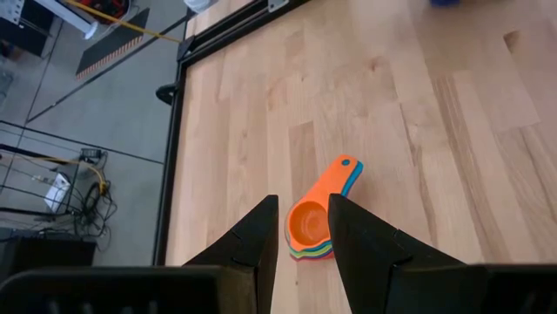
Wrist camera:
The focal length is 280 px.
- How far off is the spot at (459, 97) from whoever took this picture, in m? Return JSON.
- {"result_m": 0.373}
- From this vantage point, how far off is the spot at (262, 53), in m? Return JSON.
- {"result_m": 0.618}
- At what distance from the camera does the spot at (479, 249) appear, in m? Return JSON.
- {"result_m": 0.310}
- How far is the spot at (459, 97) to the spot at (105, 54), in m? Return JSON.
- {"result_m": 4.277}
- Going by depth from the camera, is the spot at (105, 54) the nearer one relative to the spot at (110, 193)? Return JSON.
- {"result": false}
